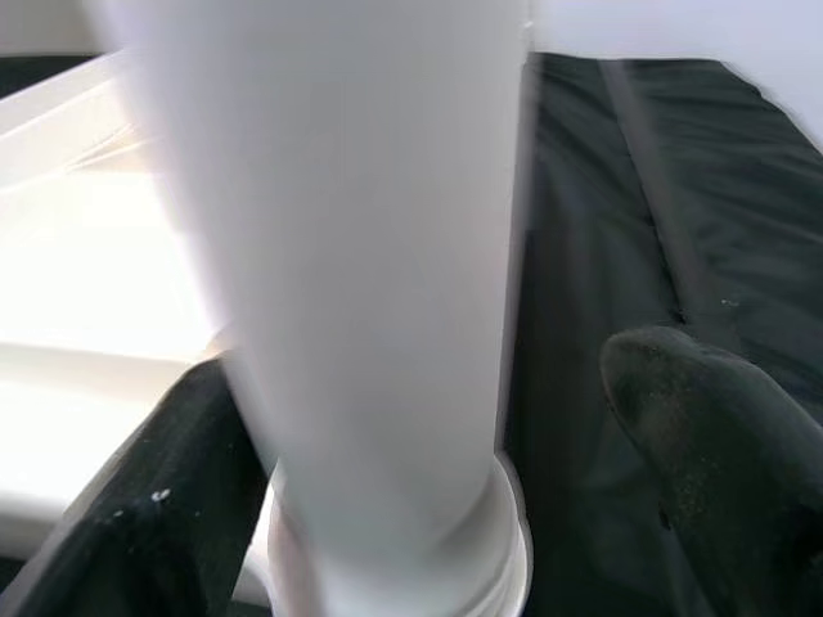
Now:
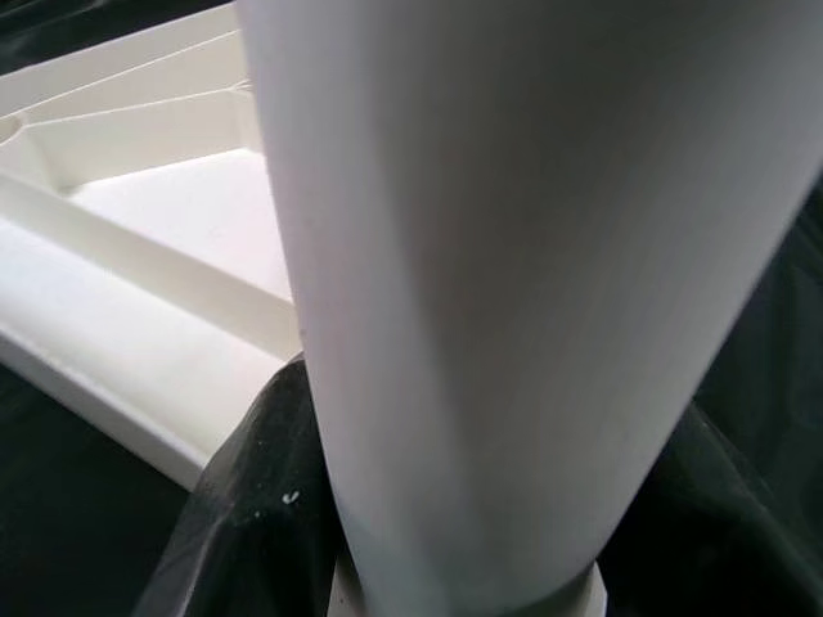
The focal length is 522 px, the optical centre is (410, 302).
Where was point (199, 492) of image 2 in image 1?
on the gripper
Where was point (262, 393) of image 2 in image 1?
on the gripper
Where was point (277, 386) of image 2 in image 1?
on the gripper
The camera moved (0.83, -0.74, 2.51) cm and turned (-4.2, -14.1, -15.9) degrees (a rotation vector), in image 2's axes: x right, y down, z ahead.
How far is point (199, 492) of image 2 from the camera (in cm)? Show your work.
In image 1: it moves with the camera, so can't triangulate
Depth ≈ 6.0 cm
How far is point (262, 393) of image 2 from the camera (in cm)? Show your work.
In image 1: it moves with the camera, so can't triangulate
Depth ≈ 6.9 cm
